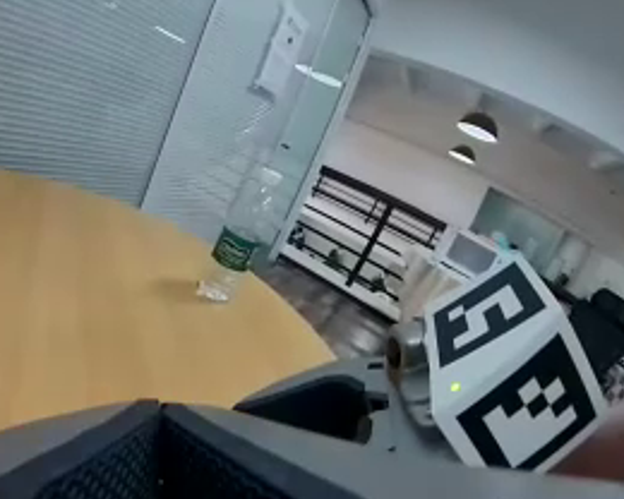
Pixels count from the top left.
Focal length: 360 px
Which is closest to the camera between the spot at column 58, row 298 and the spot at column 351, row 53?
spot at column 58, row 298
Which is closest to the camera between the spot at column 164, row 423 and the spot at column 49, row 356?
spot at column 164, row 423
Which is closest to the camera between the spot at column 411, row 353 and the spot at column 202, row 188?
spot at column 411, row 353
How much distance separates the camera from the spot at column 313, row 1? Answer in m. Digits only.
1.852
